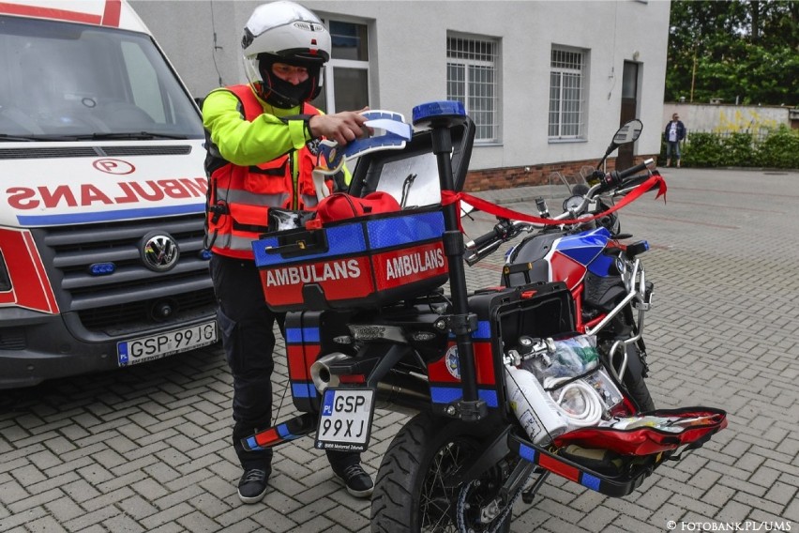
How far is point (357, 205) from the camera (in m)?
2.13
